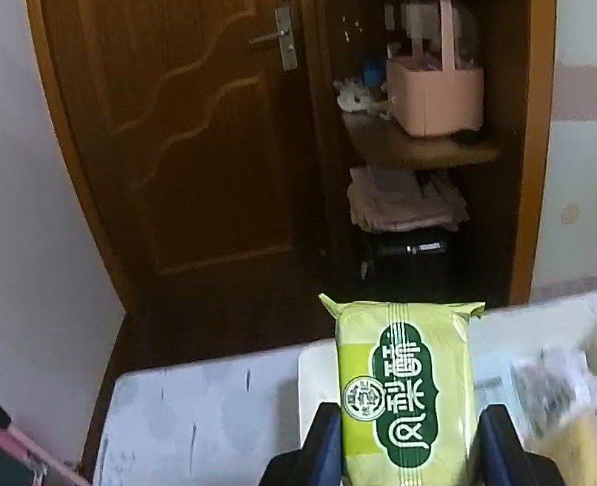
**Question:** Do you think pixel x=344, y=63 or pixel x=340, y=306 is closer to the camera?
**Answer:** Pixel x=340, y=306 is nearer.

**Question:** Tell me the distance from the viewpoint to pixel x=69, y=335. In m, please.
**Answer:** I'd say 1.28 metres.

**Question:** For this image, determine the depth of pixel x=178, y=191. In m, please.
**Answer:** The depth is 1.50 metres.

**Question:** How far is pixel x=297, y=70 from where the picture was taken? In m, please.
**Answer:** Roughly 1.31 metres from the viewpoint.

